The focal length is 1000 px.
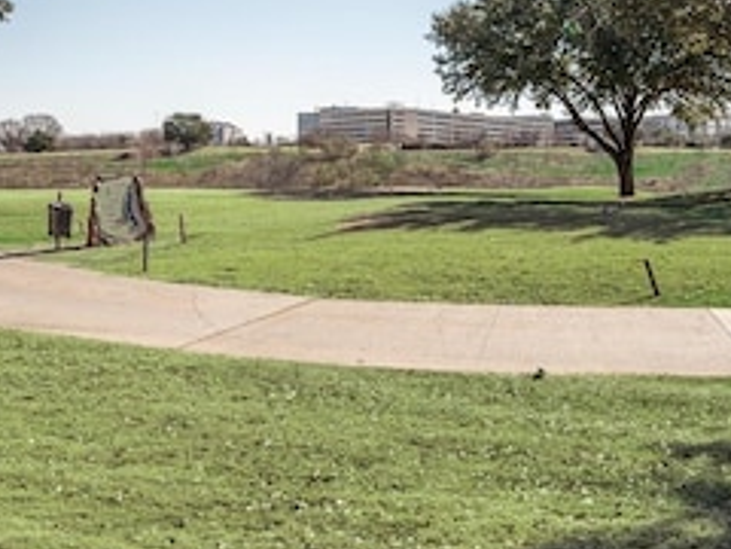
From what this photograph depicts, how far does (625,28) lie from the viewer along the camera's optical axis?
121 feet

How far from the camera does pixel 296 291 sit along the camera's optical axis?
15.3 meters

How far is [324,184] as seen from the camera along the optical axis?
55.8 metres

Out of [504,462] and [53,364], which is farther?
[53,364]

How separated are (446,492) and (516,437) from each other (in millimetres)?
1359

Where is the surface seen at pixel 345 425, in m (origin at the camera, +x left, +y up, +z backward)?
(0.16, -1.19, -7.95)

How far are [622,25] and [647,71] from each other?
3.12 m

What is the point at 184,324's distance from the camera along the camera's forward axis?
12708 mm

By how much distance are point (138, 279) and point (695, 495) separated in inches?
479

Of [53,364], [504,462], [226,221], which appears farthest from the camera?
[226,221]

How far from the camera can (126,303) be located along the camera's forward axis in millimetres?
14405

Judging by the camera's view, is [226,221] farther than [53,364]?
Yes

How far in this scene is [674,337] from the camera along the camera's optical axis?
11511 mm

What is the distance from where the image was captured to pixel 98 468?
691 cm

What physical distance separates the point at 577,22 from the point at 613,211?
44.3 ft

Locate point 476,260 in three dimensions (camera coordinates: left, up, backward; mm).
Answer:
(-1922, 241, -17337)

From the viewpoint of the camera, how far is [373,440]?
24.7 ft

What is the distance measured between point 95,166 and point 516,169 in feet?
88.4

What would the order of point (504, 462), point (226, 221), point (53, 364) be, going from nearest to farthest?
point (504, 462) → point (53, 364) → point (226, 221)

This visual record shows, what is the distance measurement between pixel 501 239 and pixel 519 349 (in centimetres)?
1001

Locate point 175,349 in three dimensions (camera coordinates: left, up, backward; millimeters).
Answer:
(2112, -825, -11154)

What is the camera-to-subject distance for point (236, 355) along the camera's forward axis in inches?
424
